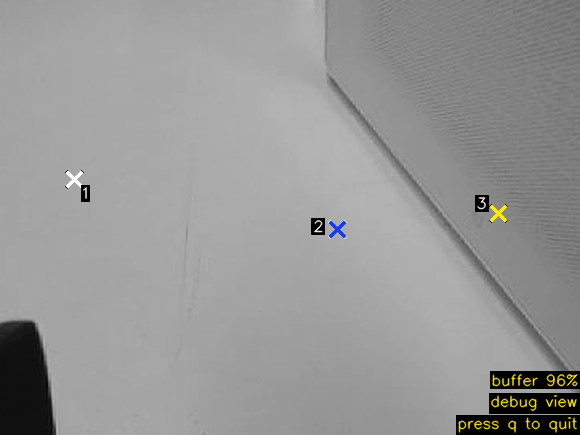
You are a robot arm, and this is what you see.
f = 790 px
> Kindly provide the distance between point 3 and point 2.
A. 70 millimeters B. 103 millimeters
B
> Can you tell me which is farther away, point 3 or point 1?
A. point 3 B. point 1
B
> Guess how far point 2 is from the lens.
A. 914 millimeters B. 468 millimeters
B
